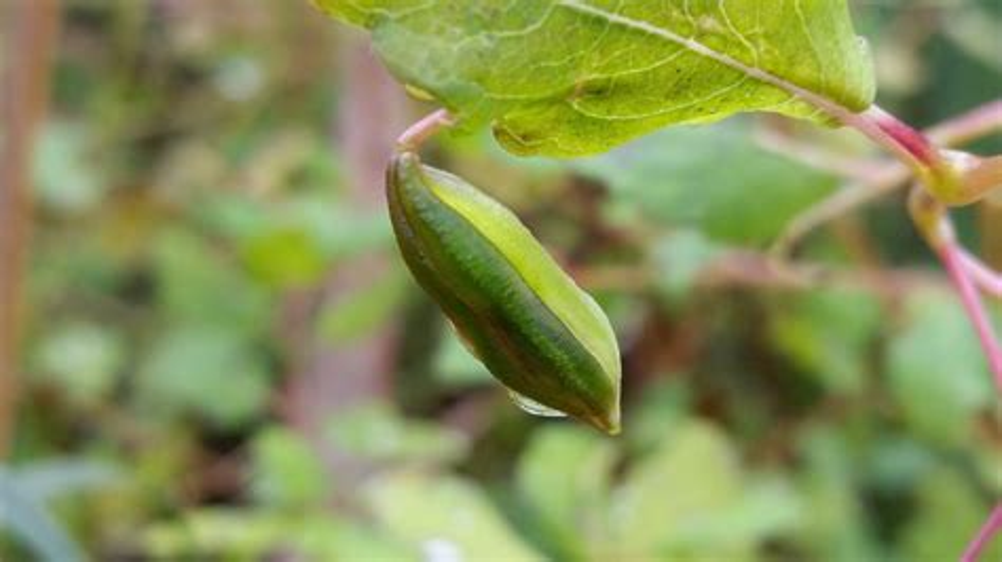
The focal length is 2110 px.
How far away from the viewer does the green seed pod sit? Answer in mm. Answer: about 120mm
Guess how far the spot at x=510, y=328 is from the lens. Answer in mm. Answer: about 120mm
Please give distance of the spot at x=510, y=328 from the green seed pod seen at x=506, y=294. Answer in mm. Answer: about 2mm
Depth reading at the spot at x=798, y=77? Answer in mm. Answer: about 126mm
What's the as-the-crow-flies distance from the spot at x=605, y=408 to the spot at x=396, y=182? Answer in mm. Answer: about 18mm
